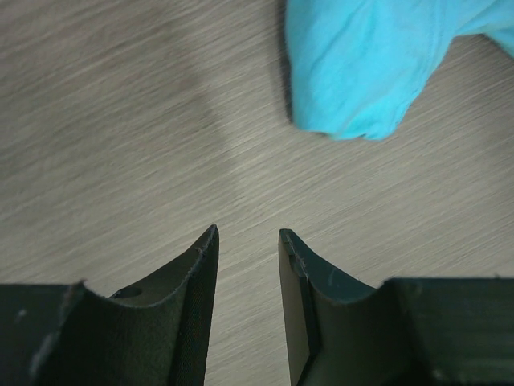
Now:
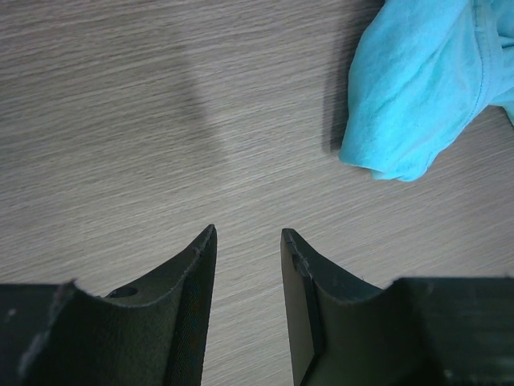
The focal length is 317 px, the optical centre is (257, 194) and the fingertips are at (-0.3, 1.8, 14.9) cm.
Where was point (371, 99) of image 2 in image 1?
[302, 61]
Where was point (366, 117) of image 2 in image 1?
[302, 80]
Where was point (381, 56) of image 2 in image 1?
[303, 16]
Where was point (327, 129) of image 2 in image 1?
[280, 95]
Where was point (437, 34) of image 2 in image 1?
out of view
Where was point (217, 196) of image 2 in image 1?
[187, 175]
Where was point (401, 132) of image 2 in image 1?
[342, 90]
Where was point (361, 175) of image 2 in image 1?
[325, 136]
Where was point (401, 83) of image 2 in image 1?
[327, 40]
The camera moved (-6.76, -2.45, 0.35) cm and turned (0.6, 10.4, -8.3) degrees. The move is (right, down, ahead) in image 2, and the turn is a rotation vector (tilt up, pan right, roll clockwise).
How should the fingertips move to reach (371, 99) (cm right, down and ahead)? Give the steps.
In image 1: (302, 61)
Lens distortion: small
Without the rotation = (302, 61) rotated by (-0.6, -10.4, 8.3) degrees = (262, 70)
Disparity in x = 262 - 371 = -109 px
Pixels from centre = 262 - 257 = 5 px
Depth = (focal length · move right - pixels from centre · move ahead) / disparity = (317 · (-6.76) - 5 · 0.35) / (-109) = (-2142.92 - 1.75) / (-109) = -2144.67 / (-109) = 19.7 cm
Right of the camera = (x - centre x) · depth / focal length = (371 - 257) · 19.7 / 317 = 7.1 cm
Down from the camera = (y - centre y) · depth / focal length = (99 - 194) · 19.7 / 317 = -5.9 cm
Offset = (right, down, depth) - fingertips = (7.1, -5.9, 19.7) - (-0.3, 1.8, 14.9) = (7.4, -7.7, 4.8) cm
Between the fingers? no
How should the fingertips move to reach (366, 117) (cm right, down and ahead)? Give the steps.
In image 1: (302, 80)
Lens distortion: small
Without the rotation = (302, 80) rotated by (-0.6, -10.4, 8.3) degrees = (260, 89)
Disparity in x = 260 - 366 = -106 px
Pixels from centre = 260 - 257 = 3 px
Depth = (focal length · move right - pixels from centre · move ahead) / disparity = (317 · (-6.76) - 3 · 0.35) / (-106) = (-2142.92 - 1.05) / (-106) = -2143.97 / (-106) = 20.2 cm
Right of the camera = (x - centre x) · depth / focal length = (366 - 257) · 20.2 / 317 = 6.9 cm
Down from the camera = (y - centre y) · depth / focal length = (117 - 194) · 20.2 / 317 = -4.9 cm
Offset = (right, down, depth) - fingertips = (6.9, -4.9, 20.2) - (-0.3, 1.8, 14.9) = (7.2, -6.7, 5.3) cm
Between the fingers? no
